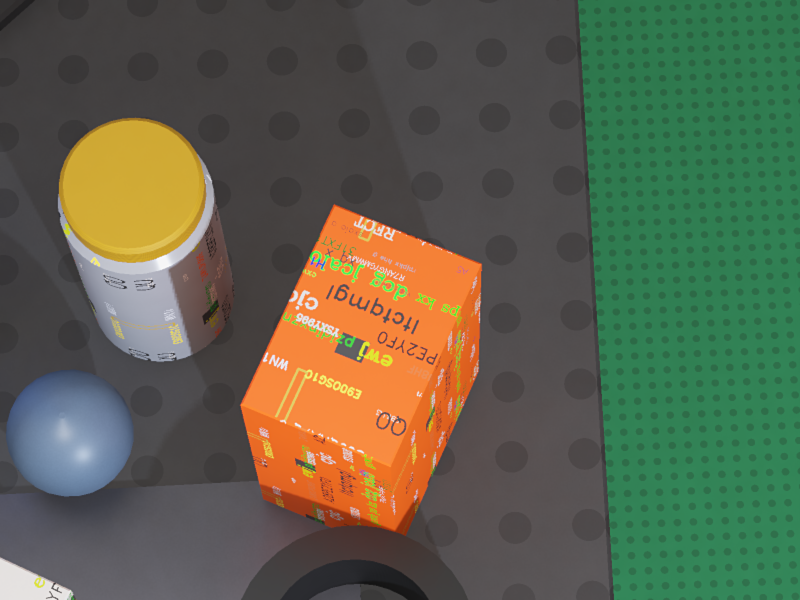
Distance from the box at (364, 375) to the jar at (146, 238), in cm? Number only.
Answer:
11
Estimate how far from the lens the ball at (69, 433) is. (in cm) Number only.
Answer:
130
Depth reading at the box at (364, 375), in cm? Number only.
Answer:
120
Estimate how far from the lens the jar at (146, 238) is. (in cm) Number only.
Answer:
123
Which of these two is further from the camera: the surface at (158, 221), the surface at (675, 10)?
Answer:
surface at (675, 10)
What distance separates the surface at (178, 136) from the camera, in cm? Number only.
Answer:
124
Camera-to-surface at (121, 536) range, in cm? Number only.
Answer:
134
i need the depth for the surface at (114, 270)
(in cm) Number only.
Answer:
125
